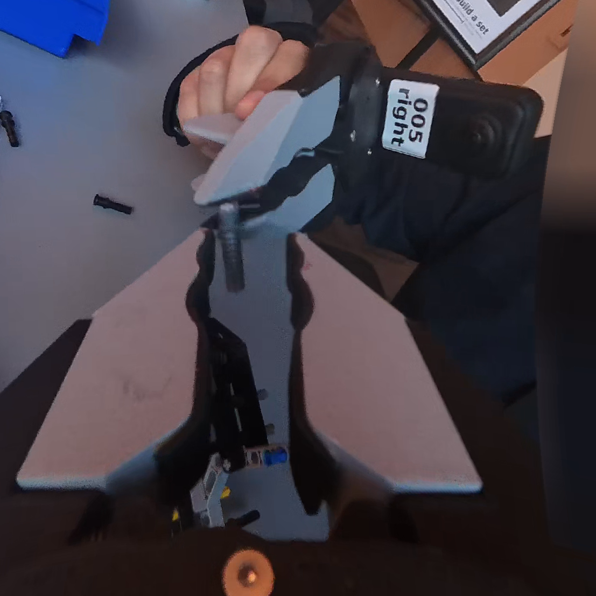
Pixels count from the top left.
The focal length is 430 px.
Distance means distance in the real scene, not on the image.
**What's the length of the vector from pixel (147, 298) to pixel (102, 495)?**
roughly 0.046 m

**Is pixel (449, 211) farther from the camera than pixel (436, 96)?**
Yes.

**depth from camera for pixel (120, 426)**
0.070 m, roughly.

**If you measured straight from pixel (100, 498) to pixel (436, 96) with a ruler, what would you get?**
Around 0.243 m.

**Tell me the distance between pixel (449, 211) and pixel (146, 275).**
My estimate is 0.380 m.

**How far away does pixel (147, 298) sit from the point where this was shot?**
Around 0.097 m.

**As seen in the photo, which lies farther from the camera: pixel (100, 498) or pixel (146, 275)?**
Pixel (146, 275) is the more distant one.

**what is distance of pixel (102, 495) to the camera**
Looks like 0.062 m.

